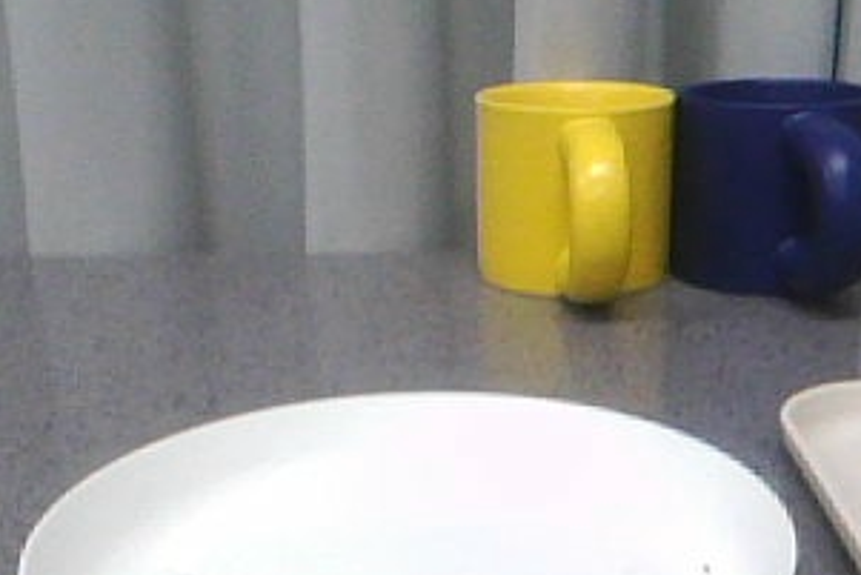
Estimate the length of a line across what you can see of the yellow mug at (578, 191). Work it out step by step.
Real size ~ 8.1 cm
Edges: (479, 191), (667, 191)
Size in the image = 667 - 479 = 188 px
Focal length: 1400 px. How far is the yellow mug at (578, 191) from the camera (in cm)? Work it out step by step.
Distance = focal length * real size / size in the image = 1400 * 8.1 / 188 = 60.3 cm
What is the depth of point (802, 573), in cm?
36.1
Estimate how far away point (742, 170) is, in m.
0.584
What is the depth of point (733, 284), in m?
0.606
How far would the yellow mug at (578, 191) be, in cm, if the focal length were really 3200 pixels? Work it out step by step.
Distance = focal length * real size / size in the image = 3200 * 8.1 / 188 = 137.9 cm
